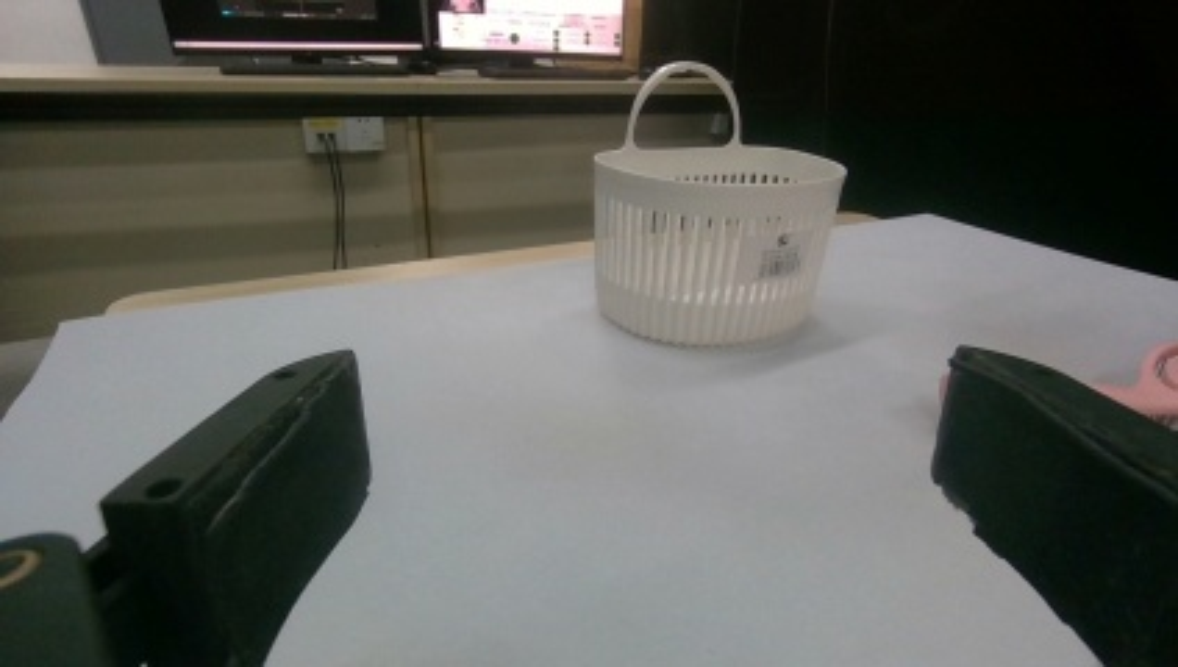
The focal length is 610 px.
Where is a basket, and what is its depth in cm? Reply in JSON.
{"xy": [712, 215], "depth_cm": 32.2}
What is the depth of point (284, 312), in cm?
38.5
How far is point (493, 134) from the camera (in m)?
1.51
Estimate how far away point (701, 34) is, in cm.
169.6
